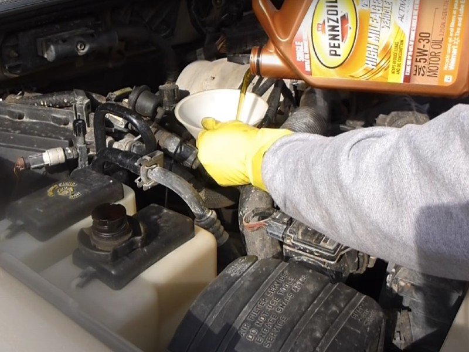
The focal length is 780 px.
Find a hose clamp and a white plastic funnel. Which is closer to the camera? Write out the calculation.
Hose clamp: at (148, 166), depth ≈ 98.6 cm
White plastic funnel: at (218, 108), depth ≈ 120.9 cm
Comparison: 98.6 < 120.9
Answer: hose clamp
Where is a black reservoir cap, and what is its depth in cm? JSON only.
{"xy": [64, 203], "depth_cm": 93.9}
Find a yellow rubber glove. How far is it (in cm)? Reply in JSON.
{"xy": [235, 151], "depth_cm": 102.7}
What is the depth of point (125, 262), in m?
0.877
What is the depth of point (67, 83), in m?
1.240
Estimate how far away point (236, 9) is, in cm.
138.9
